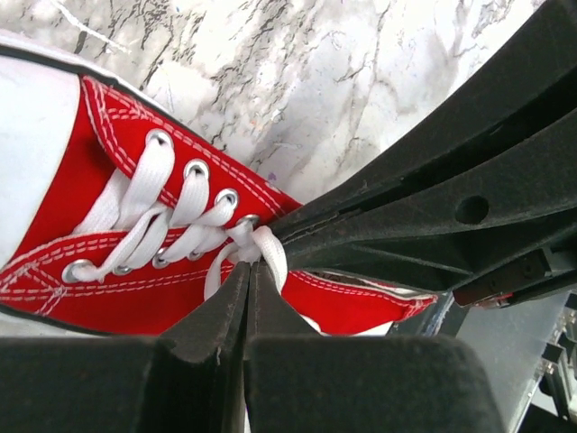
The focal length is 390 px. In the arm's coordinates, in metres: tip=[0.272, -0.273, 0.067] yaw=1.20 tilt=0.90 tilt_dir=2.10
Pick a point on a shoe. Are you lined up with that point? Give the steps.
Shoe: pixel (71, 212)
Spot straight below the gripper: (223, 258)
Error right in the image: about -0.058 m
Error up in the image: about 0.028 m
Image right, in the arm's axes = (cos(yaw), sin(yaw)) = (cos(1.20), sin(1.20)) = (0.362, 0.932)
Image up, in the arm's axes = (-sin(yaw), cos(yaw)) = (-0.932, 0.362)
Move = error right * image right + error up * image up = -0.058 * (0.362, 0.932) + 0.028 * (-0.932, 0.362) = (-0.047, -0.044) m
Target = tip + move = (0.272, -0.273) + (-0.047, -0.044) = (0.225, -0.317) m
Distance to move = sqrt((-0.047)^2 + (-0.044)^2) = 0.064 m
Lined up (within 0.02 m)? 0.064 >= 0.02, so no
